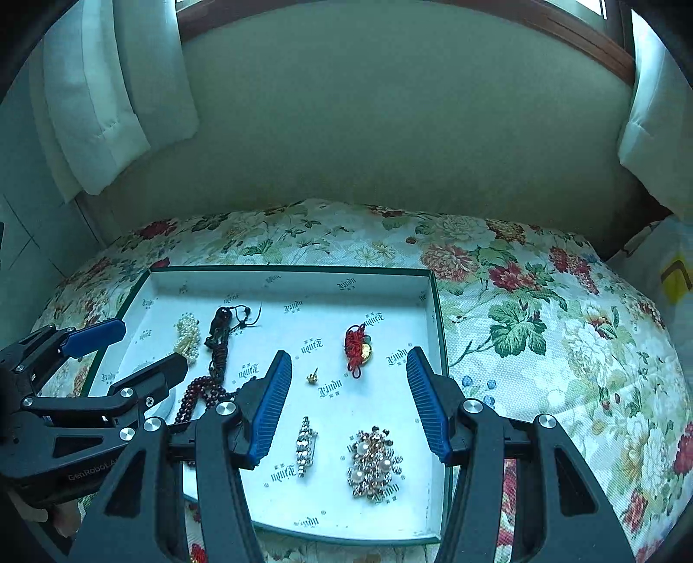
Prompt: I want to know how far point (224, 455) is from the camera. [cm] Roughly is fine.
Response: 5

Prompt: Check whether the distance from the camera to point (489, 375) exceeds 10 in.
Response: Nope

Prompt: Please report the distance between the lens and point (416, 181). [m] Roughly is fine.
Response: 0.42

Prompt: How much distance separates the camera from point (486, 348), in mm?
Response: 209

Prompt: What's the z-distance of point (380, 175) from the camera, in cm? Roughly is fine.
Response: 42

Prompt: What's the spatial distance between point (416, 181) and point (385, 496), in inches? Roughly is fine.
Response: 17

